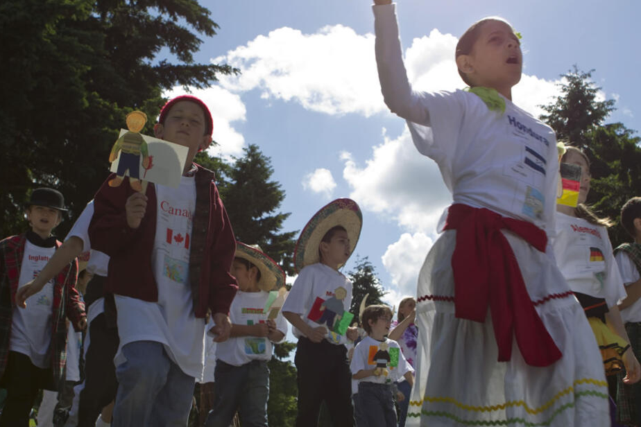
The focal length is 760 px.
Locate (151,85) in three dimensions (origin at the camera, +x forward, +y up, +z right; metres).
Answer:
(21.27, 3.60, -4.76)

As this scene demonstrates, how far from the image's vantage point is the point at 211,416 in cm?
683

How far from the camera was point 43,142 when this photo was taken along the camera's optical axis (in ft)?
59.1

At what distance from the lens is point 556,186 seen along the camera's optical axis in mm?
3083

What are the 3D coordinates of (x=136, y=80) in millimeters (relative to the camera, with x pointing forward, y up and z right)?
(21159, 3722, -5159)

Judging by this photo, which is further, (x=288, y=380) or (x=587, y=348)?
(x=288, y=380)

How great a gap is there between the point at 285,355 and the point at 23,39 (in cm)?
3031

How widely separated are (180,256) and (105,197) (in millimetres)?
461

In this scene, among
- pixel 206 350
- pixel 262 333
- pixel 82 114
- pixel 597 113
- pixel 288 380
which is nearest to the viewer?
pixel 262 333

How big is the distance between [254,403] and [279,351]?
36.4 m

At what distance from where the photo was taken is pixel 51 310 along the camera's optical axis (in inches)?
245

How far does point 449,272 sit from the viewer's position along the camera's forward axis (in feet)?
9.12

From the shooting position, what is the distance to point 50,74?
55.2 feet

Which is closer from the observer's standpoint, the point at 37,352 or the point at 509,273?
the point at 509,273

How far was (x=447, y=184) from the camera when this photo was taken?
3.06 meters

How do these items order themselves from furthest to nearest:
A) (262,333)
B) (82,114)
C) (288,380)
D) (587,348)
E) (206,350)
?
(288,380), (82,114), (206,350), (262,333), (587,348)

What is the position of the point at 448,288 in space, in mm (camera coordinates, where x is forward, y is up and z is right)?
(2767, -276, 469)

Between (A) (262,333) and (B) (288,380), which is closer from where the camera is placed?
(A) (262,333)

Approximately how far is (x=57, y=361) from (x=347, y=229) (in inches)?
110

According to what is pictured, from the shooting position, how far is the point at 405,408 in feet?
29.8

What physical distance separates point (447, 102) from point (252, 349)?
455cm

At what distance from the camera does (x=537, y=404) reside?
2.55m

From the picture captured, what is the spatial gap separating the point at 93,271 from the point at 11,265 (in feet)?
7.31
